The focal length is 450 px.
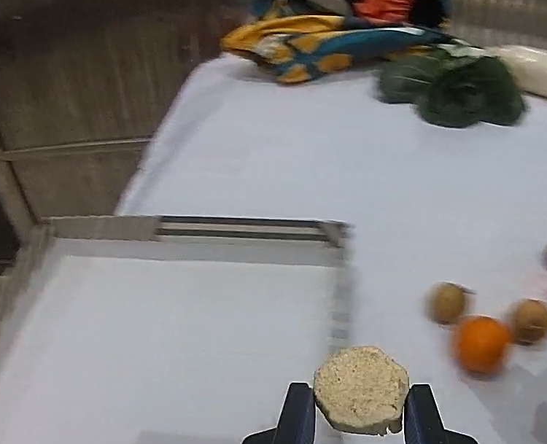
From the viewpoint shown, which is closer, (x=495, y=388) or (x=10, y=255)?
(x=495, y=388)

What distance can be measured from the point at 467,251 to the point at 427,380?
11.2 cm

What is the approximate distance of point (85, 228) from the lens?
31.4 centimetres

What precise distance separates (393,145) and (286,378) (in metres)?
0.26

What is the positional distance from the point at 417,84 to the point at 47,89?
78.5 cm

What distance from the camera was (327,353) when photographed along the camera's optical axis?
0.24m

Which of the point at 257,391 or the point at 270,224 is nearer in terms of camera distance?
the point at 257,391

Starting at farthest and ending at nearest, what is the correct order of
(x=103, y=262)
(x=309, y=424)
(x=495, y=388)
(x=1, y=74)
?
(x=1, y=74) → (x=103, y=262) → (x=495, y=388) → (x=309, y=424)

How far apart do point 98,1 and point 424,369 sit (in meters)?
0.82

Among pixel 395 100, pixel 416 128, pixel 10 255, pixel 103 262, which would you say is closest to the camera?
pixel 103 262

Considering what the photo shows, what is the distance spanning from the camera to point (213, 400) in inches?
8.78

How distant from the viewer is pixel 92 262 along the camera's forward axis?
1.044ft

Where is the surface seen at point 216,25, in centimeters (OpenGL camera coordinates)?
(-11.0, 34.6, -73.9)

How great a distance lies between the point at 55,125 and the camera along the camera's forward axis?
0.93 meters

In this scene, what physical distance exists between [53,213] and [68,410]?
1024mm

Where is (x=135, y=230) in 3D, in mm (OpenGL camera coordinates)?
(-97, -3, -306)

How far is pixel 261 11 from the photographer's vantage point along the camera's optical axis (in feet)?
1.98

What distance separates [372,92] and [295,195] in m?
0.21

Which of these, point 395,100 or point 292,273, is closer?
point 292,273

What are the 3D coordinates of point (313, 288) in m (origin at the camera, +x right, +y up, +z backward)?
(0.025, -0.041, -0.277)

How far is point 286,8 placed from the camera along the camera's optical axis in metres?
0.62

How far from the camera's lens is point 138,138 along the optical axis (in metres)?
0.92

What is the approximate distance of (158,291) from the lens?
0.950 ft
